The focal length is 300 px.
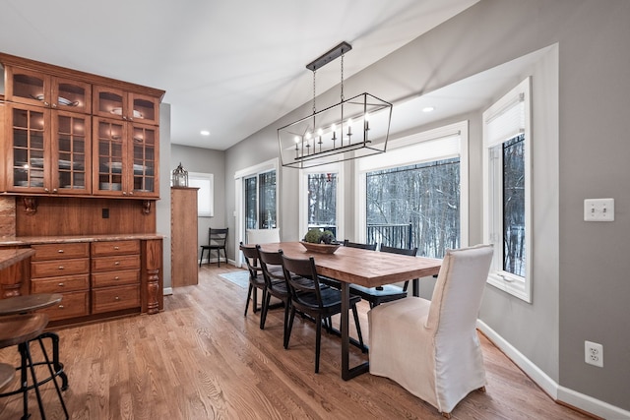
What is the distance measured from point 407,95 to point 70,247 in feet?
11.8

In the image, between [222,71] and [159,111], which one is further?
[159,111]

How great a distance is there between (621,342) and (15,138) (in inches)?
197

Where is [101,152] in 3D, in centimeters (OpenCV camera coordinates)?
(-239, -64, 337)

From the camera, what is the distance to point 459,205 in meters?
3.33

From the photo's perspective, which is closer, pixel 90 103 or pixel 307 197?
pixel 90 103

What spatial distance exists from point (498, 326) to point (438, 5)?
267 centimetres

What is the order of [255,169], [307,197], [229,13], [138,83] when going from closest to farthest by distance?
[229,13], [138,83], [307,197], [255,169]

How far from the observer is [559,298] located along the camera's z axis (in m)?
1.83

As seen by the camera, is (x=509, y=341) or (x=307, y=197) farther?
(x=307, y=197)

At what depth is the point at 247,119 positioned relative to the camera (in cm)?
497

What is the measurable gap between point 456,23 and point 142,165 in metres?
3.58

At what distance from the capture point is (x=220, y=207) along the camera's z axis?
7.09m

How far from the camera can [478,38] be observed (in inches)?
88.7

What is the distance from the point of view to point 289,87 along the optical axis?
3756mm

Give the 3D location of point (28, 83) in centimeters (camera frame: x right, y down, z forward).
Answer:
(-291, -129, 304)

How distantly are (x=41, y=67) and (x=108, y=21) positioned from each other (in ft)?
4.12

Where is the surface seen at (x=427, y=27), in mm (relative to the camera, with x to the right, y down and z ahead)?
(960, -1559, 2555)

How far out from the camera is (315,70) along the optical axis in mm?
3285

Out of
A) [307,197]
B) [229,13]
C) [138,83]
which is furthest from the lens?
[307,197]

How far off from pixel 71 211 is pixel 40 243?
0.76m

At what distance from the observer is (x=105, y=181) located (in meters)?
3.40

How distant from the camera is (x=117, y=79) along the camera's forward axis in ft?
11.3
